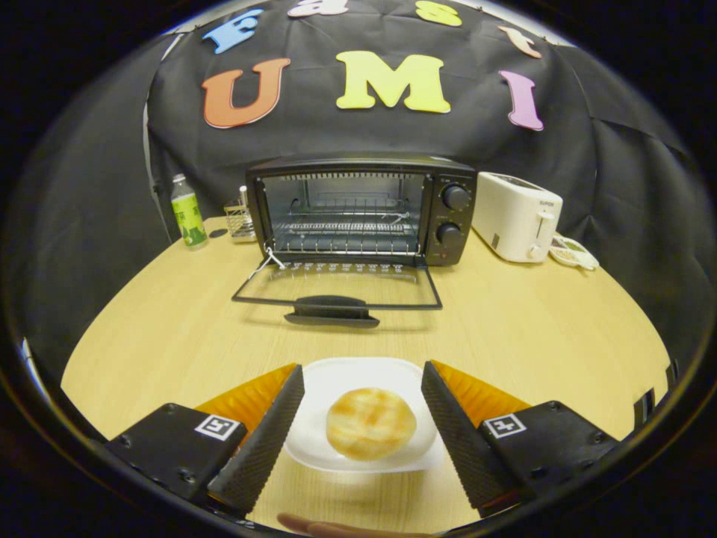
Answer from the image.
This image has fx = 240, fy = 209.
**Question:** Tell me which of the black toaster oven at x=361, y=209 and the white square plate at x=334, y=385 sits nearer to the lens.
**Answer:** the white square plate

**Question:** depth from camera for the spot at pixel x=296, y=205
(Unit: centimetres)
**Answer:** around 49 cm

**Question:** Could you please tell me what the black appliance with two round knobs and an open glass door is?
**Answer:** A toaster oven

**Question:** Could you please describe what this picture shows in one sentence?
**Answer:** A fisheye view shows two gripper fingers on either side of a round, browned piece of food on a white plate, with an open black toaster oven, a white toaster and a bottle on a wooden table in front of a black curtain with colourful letters.

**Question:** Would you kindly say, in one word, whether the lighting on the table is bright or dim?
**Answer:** Bright

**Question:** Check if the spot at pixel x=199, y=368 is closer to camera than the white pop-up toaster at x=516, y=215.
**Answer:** yes

